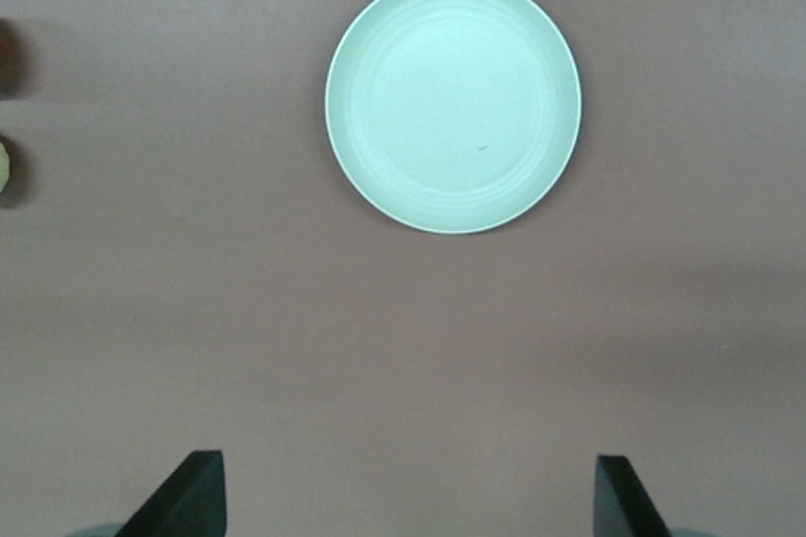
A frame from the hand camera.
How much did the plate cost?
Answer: Can't tell from the photo
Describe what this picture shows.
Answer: A pale mint-green plate sits on a plain grey-brown surface, with two dark gripper fingers at the bottom and parts of other objects at the left edge.
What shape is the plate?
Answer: Round
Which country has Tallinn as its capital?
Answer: Estonia
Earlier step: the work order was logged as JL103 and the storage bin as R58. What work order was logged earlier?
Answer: The work order was logged as JL103.
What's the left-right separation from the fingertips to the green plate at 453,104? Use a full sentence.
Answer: The off-center distance of the green plate at 453,104 from the gripper centerline is 12 mm right.
